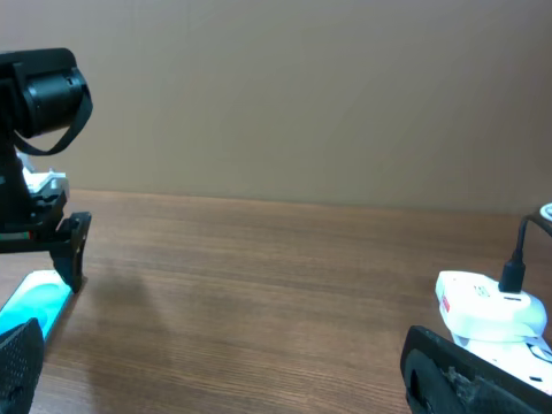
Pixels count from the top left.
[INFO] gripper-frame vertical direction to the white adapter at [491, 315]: down
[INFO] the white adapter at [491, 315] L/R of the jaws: right
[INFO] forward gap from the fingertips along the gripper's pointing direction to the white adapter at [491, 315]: 0.158 m
